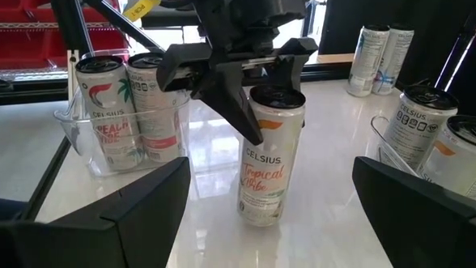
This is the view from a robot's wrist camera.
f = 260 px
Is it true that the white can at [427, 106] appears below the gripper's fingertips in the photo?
no
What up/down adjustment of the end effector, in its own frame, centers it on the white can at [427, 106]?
down by 25 mm
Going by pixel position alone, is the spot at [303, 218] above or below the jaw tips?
below
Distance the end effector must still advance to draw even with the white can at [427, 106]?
about 169 mm
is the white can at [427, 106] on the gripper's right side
yes
